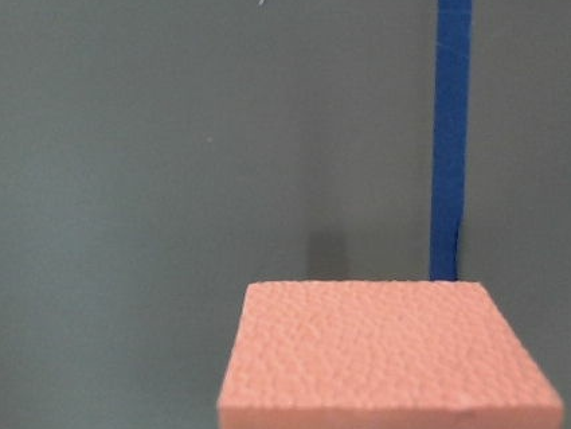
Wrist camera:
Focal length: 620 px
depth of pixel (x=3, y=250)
Around 8.0in

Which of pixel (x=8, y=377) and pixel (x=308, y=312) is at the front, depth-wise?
Pixel (x=308, y=312)

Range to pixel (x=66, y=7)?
Around 7.5in

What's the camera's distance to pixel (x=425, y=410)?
Around 4.0in

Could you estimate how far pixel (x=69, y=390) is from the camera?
Around 8.2in

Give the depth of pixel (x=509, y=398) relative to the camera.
Around 4.1in

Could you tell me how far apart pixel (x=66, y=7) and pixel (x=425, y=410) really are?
Around 6.2in

